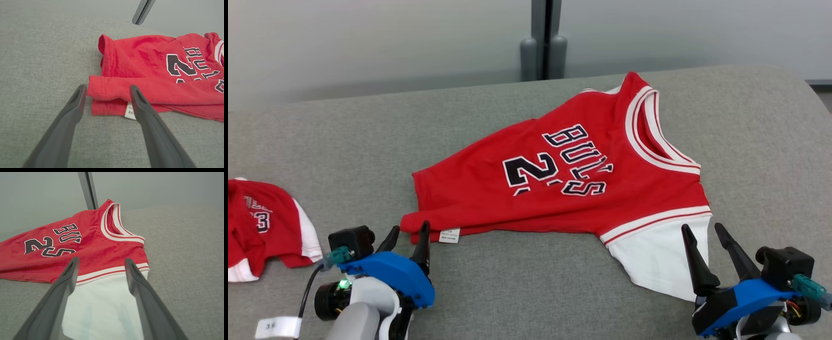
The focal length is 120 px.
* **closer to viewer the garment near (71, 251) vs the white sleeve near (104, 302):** the white sleeve
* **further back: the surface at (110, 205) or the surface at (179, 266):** the surface at (110, 205)
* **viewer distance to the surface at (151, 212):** 35.2 cm
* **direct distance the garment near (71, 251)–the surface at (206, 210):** 38.0 cm
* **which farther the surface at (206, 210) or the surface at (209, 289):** the surface at (206, 210)
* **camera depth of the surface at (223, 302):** 15.6 cm
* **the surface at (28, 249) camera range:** 27.1 cm
